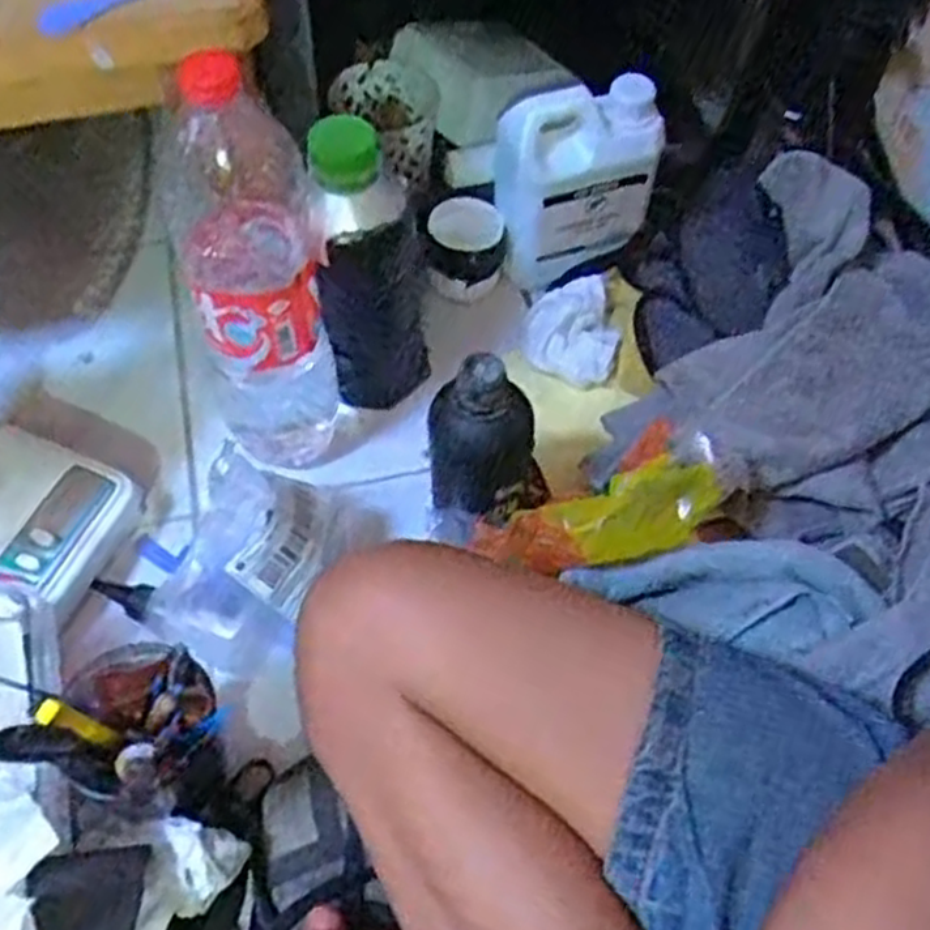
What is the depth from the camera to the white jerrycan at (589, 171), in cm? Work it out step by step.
Edges: (542, 93), (542, 291)
Real span parallel to the image plane ≈ 16.4 cm
Span in the image = 291 − 93 = 198 px
Focal length ≈ 950 px
Distance from the camera = focal length × real span ÷ span in the image = 950 × 16.4 ÷ 198 = 78.7 cm
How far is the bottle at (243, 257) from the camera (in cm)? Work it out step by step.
Edges: (198, 52), (304, 464)
Real span parallel to the image plane ≈ 27.9 cm
Span in the image = √((304 − 198)² + (464 − 52)²) = 425 px
Distance from the camera = focal length × real span ÷ span in the image = 950 × 27.9 ÷ 425 = 62.4 cm
